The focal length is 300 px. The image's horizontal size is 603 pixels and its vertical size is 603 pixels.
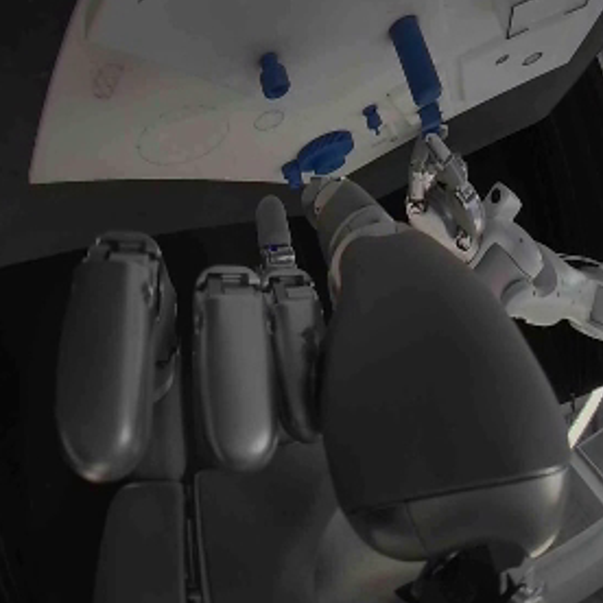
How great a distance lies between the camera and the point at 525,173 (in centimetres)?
112.3

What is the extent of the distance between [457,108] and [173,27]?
334 mm

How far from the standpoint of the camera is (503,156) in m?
1.11

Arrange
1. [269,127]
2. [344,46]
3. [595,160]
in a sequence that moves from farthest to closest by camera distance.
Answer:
[595,160], [269,127], [344,46]

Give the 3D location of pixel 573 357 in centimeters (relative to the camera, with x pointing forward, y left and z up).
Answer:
(100.8, -127.9, -25.7)

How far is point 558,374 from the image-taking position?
3.529 feet

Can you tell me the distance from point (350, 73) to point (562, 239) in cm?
158.2

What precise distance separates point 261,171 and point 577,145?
5.282ft

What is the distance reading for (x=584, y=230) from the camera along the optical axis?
0.98 metres

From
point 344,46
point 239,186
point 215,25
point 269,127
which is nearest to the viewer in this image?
point 215,25

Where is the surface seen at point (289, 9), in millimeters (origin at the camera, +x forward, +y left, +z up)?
(93, 8, 92)

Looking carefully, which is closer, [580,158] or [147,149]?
[147,149]

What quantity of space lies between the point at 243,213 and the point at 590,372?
158.3cm

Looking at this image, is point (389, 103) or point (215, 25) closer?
point (215, 25)

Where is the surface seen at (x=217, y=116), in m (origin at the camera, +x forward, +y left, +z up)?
(0.172, 0.057, 0.094)

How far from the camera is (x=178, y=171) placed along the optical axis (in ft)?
0.71

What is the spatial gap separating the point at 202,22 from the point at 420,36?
105 mm

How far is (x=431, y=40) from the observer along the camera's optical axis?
0.13 meters

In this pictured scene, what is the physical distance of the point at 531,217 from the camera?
114.0 centimetres

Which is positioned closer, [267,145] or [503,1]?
[503,1]

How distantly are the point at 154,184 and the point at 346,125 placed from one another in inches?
7.11

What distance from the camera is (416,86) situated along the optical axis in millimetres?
119

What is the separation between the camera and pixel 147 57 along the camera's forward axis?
89 millimetres
